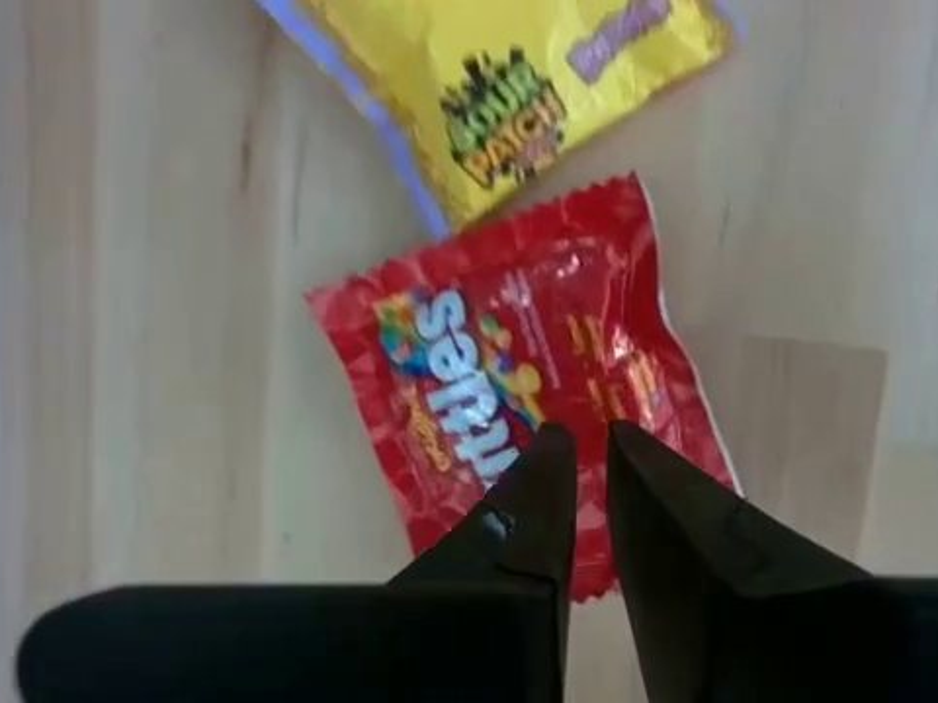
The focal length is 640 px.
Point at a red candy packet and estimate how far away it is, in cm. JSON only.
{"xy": [499, 334], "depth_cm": 13.0}
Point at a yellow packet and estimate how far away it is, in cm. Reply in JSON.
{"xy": [487, 81], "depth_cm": 11.7}
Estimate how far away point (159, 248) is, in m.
0.14
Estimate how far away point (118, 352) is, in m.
0.15
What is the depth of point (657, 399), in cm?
12.8
